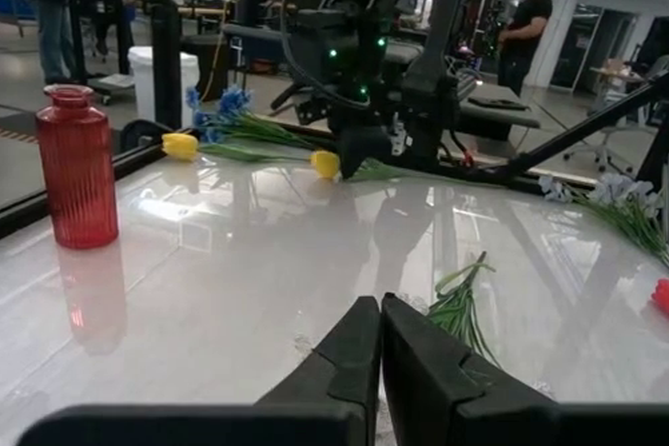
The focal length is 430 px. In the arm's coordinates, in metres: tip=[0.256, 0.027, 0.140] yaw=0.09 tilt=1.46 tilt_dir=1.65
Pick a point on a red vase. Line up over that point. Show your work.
Red vase: at (72, 123)
Spot straight below the gripper: below the image
Gap right in the image ≈ -0.221 m
Gap up in the image ≈ 0.254 m
Image right, in the arm's axes = (cos(yaw), sin(yaw)) = (cos(0.09), sin(0.09)) = (0.996, 0.090)
Image up, in the arm's axes = (-sin(yaw), cos(yaw)) = (-0.090, 0.996)
Move = gap right * image right + gap up * image up = -0.221 * (0.996, 0.090) + 0.254 * (-0.090, 0.996) = (-0.243, 0.233) m
Goal = tip + move = (0.256, 0.027) + (-0.243, 0.233) = (0.013, 0.260) m
Distance to move = sqrt((-0.243)^2 + 0.233^2) = 0.337 m
Lined up before the move (within 0.02 m)? 0.337 >= 0.02, so no
